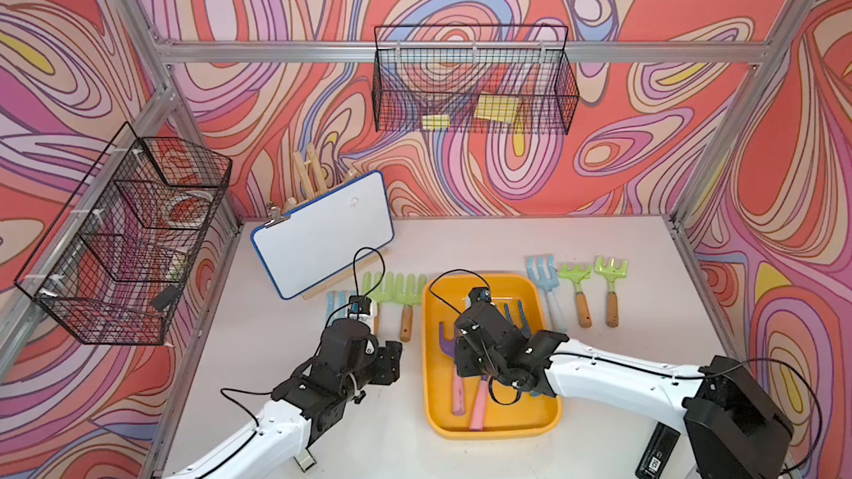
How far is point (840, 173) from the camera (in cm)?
76.9
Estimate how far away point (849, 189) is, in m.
0.749
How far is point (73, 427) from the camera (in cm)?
72.9
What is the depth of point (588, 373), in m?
0.563
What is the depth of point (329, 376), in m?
0.645
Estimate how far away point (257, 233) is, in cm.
87.9
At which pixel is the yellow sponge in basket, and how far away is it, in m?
(503, 108), 0.914 m
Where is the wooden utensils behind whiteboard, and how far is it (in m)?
(306, 177), 0.907 m
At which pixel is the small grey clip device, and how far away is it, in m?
(304, 459), 0.821 m
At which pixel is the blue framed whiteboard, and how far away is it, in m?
(352, 217), 0.923 m
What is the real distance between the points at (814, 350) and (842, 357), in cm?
5.6
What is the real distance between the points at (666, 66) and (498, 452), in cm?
83.8
